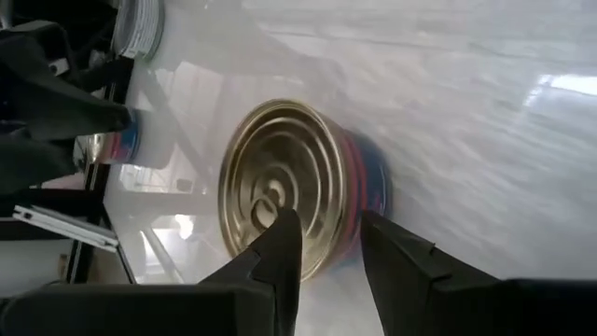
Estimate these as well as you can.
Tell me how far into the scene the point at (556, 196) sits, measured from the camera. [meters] 0.104
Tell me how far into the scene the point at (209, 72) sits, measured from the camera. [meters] 0.277
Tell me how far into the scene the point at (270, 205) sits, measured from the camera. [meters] 0.150
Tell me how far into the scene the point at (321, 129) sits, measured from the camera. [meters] 0.132
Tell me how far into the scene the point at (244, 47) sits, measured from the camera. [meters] 0.242
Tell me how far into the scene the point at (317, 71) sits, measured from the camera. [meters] 0.187
